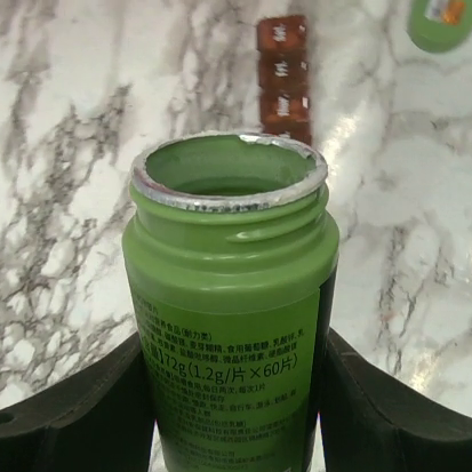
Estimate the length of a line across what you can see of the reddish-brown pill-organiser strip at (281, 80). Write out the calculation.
Actual size ≈ 3.7 cm
Opposite edges: (259, 82), (307, 79)
Size in pixels = √((307 - 259)² + (82 - 79)²) = 48 px
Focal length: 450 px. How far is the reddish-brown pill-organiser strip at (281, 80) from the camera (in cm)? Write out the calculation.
Distance = focal length × actual size / size in pixels = 450 × 3.7 / 48 = 34.7 cm
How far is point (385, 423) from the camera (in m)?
0.071
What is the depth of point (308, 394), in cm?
11.3
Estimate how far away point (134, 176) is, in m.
0.089
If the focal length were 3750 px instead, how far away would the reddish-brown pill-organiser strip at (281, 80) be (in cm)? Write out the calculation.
Distance = focal length × actual size / size in pixels = 3750 × 3.7 / 48 = 289.1 cm
